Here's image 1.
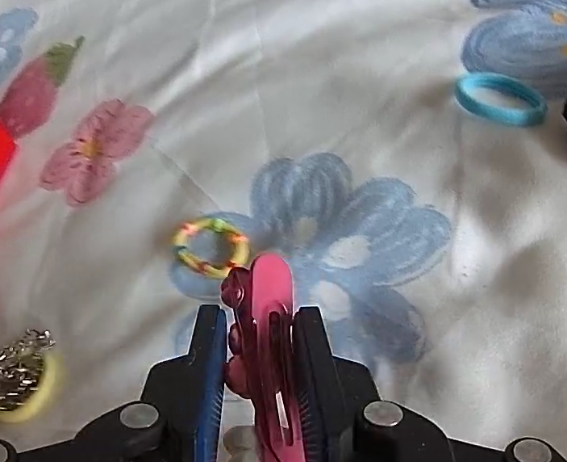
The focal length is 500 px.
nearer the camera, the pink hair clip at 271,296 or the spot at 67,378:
pink hair clip at 271,296
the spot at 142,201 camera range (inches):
9.4
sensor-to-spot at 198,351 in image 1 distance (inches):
4.1
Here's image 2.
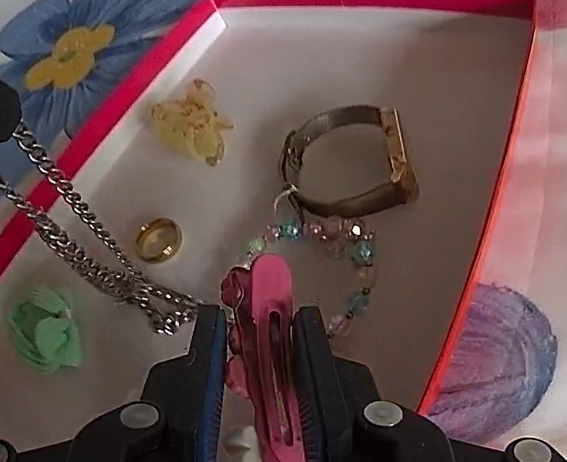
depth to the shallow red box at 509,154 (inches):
6.2
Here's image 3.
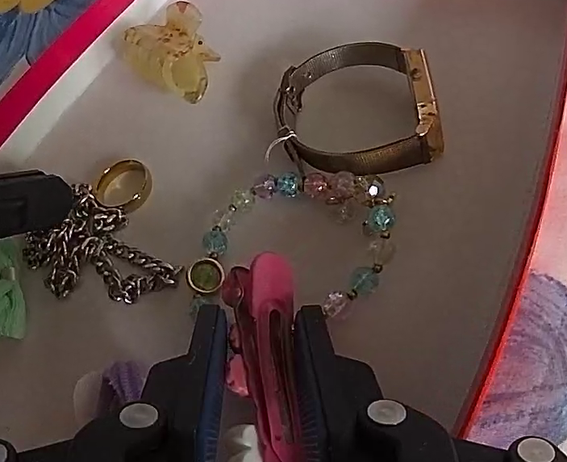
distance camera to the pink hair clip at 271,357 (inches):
4.8
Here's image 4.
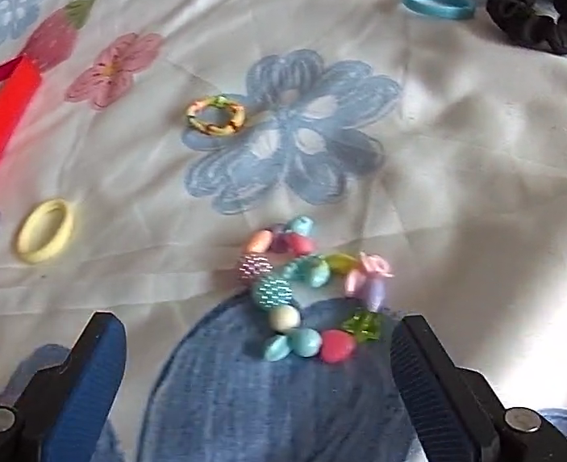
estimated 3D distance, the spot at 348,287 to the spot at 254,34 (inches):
7.4
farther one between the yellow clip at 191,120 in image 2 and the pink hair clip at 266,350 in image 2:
yellow clip
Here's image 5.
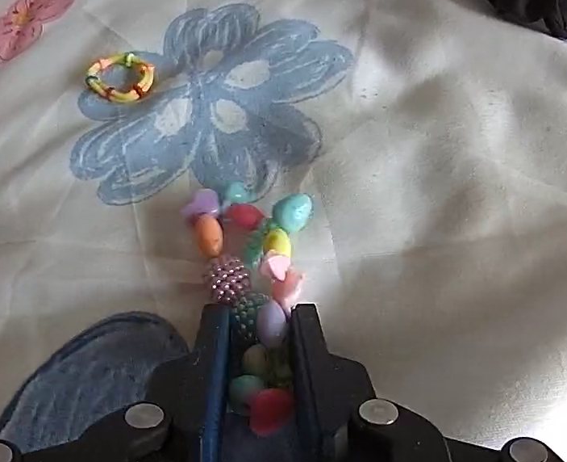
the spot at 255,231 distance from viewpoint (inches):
5.6
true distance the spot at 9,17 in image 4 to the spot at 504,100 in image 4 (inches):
20.2
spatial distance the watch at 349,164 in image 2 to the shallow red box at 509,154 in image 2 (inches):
3.0
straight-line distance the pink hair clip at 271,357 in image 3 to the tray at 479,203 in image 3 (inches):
3.0
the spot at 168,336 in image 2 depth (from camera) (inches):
7.7
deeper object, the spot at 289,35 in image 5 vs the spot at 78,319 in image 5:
spot at 289,35 in image 5
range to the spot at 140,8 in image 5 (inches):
8.9
